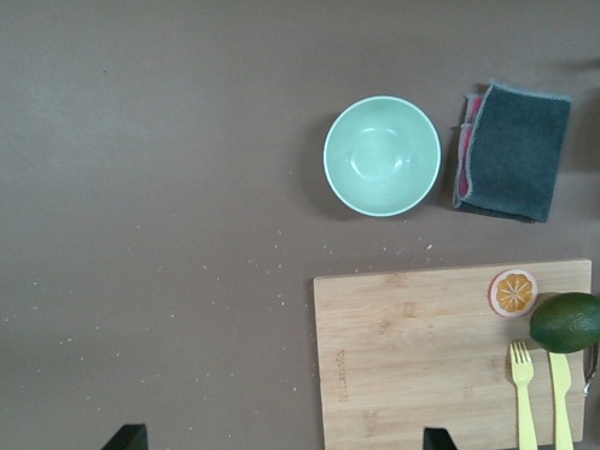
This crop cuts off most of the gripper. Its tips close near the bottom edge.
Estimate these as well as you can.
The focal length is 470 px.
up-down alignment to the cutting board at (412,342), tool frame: down by 0.073 m
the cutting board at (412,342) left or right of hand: right
